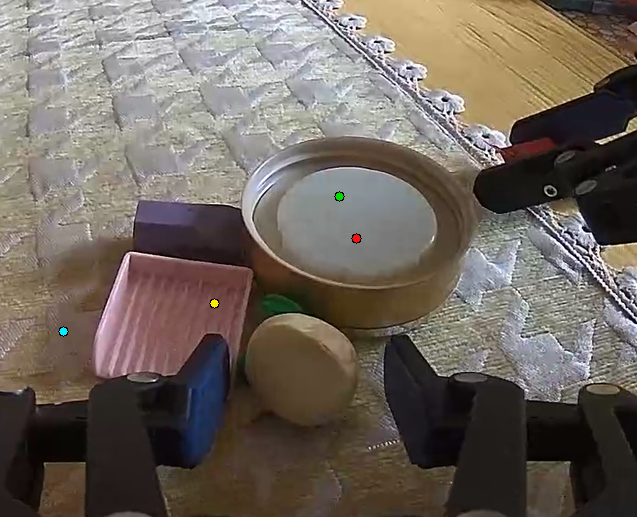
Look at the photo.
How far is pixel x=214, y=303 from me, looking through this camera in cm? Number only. 18.3
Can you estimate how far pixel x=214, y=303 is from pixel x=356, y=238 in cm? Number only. 4.9
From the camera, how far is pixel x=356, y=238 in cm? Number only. 19.1
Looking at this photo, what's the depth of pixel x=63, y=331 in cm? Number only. 18.1
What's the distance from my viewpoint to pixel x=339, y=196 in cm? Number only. 20.6
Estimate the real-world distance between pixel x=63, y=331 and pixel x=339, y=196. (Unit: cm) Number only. 10.2
